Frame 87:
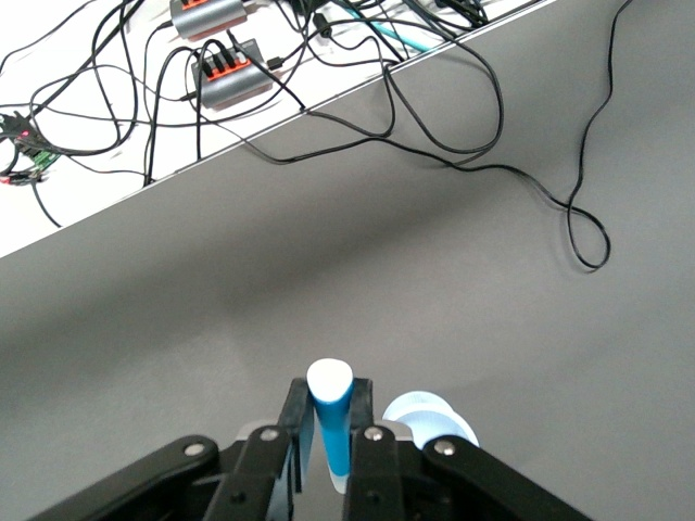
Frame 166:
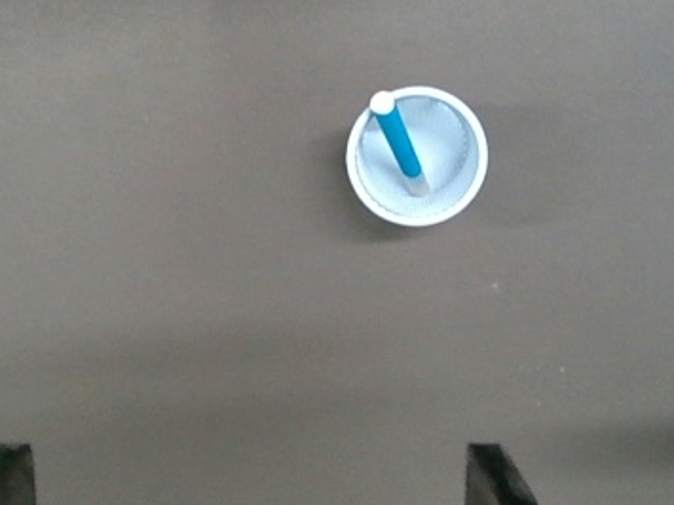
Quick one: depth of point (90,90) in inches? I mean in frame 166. 22.7 in
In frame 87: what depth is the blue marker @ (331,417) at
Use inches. 5.8 in
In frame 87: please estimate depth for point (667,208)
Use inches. 18.0 in
